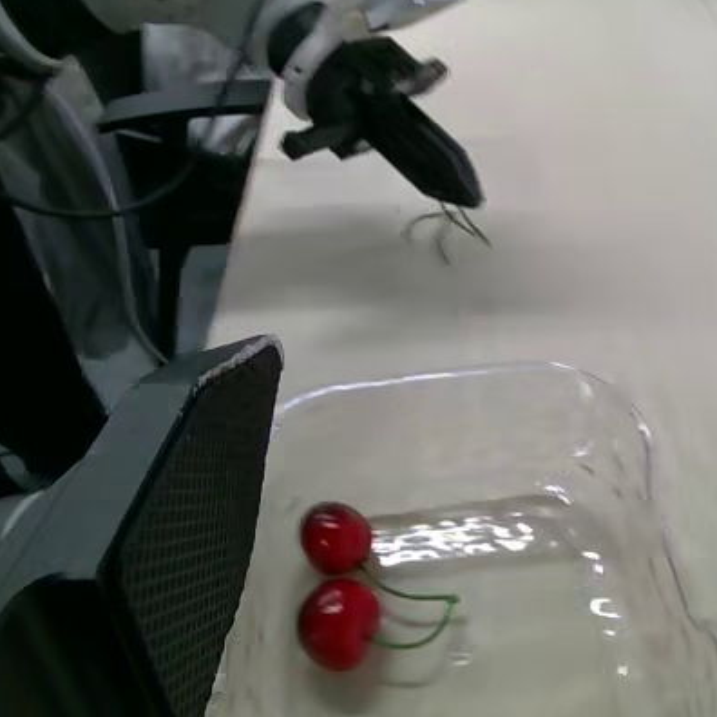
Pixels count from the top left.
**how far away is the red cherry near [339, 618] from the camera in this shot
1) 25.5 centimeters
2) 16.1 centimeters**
1) 25.5 centimeters

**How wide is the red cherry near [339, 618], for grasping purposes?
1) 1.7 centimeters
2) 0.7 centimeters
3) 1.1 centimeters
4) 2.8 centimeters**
4) 2.8 centimeters

